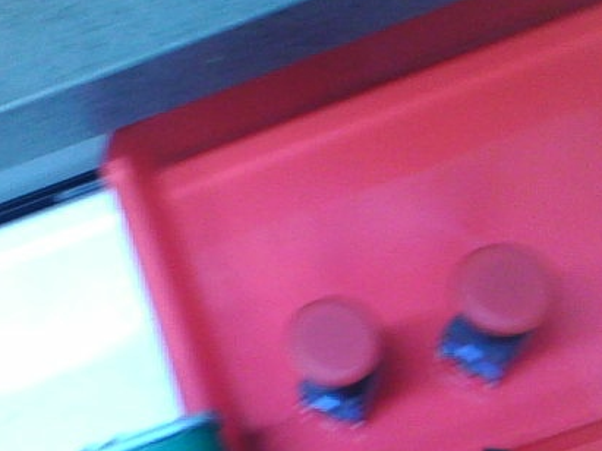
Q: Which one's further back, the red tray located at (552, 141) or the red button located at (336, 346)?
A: red tray
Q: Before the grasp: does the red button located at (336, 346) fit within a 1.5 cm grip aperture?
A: no
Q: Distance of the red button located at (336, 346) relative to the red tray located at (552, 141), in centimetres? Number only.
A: 18.8
